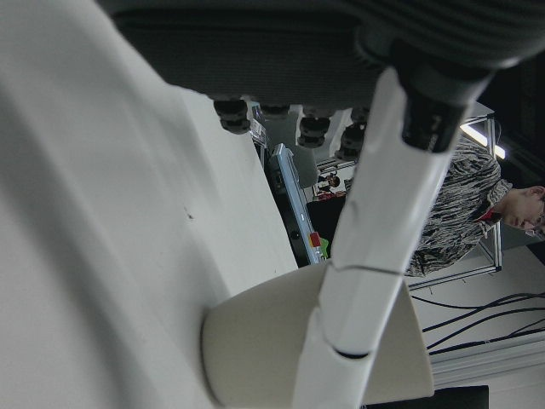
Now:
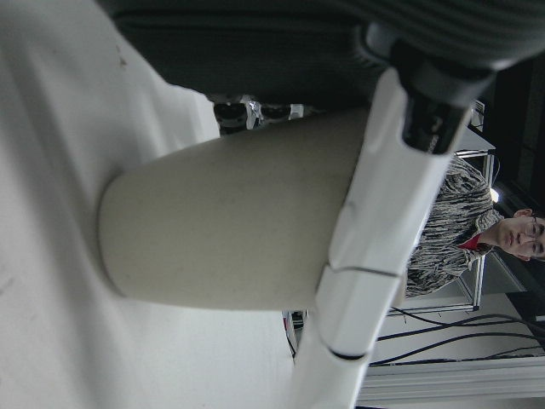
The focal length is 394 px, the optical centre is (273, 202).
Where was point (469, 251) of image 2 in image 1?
[484, 222]
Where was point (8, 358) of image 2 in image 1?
out of view
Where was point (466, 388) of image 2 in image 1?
[501, 367]
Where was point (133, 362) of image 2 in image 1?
out of view
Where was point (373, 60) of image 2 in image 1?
on the gripper
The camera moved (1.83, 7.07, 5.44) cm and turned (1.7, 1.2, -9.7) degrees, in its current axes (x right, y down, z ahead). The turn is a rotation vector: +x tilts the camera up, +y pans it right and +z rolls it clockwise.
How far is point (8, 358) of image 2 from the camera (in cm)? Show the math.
Match in image 1: out of view, so can't triangulate
Depth ≈ 10.1 cm
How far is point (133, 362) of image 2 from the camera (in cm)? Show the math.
Match in image 1: out of view, so can't triangulate
Depth ≈ 16.3 cm
